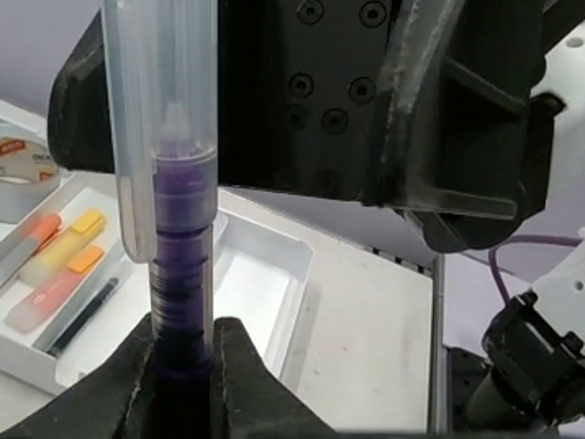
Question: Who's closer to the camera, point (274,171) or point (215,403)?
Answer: point (215,403)

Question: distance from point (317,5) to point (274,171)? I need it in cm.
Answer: 4.1 cm

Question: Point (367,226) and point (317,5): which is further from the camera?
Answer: point (367,226)

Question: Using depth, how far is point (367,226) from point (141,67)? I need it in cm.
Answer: 75.0 cm

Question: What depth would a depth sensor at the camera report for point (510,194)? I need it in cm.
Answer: 14.8 cm

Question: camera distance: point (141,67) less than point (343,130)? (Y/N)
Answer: Y

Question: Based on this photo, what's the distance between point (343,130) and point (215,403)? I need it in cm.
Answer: 8.6 cm

